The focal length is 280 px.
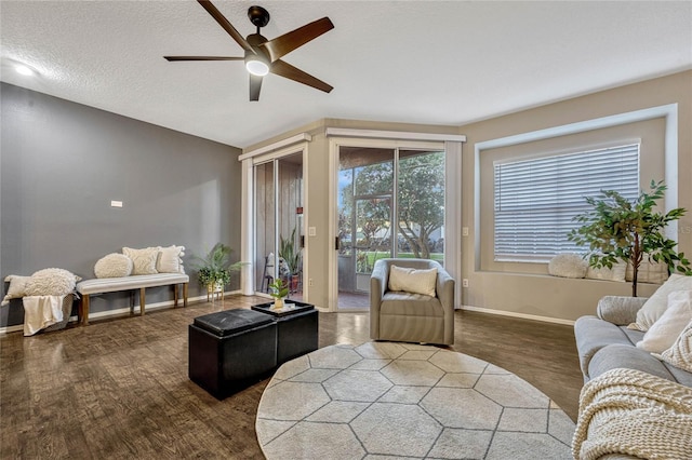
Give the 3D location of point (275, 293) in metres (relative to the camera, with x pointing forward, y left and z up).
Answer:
(2.54, 0.63, -0.56)

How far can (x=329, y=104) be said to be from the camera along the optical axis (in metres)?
3.67

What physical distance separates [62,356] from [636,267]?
542 centimetres

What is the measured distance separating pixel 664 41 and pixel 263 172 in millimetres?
5177

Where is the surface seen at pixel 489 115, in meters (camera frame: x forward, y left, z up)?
(3.98, -2.00, 1.61)

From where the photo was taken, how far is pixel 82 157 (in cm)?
371

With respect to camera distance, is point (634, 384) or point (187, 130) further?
point (187, 130)

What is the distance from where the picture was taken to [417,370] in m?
2.29

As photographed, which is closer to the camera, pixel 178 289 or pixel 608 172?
pixel 608 172

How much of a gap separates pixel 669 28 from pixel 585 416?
3.18 metres

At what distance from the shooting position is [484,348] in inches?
109

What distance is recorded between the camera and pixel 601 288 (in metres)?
3.35

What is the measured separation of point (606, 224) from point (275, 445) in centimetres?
343

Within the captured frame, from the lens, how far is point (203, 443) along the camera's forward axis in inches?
58.7

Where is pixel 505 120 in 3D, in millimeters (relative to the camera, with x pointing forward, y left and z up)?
(3971, -2222, 1529)

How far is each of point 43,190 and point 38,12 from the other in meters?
2.13

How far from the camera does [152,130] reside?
434 cm

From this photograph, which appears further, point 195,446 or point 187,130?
point 187,130

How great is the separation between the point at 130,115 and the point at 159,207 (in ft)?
4.42

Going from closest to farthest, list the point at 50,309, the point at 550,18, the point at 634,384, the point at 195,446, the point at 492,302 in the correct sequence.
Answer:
the point at 634,384, the point at 195,446, the point at 550,18, the point at 50,309, the point at 492,302

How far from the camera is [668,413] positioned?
86 centimetres

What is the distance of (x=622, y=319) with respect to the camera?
2.05 meters

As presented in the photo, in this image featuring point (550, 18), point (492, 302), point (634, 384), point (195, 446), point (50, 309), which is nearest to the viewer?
point (634, 384)
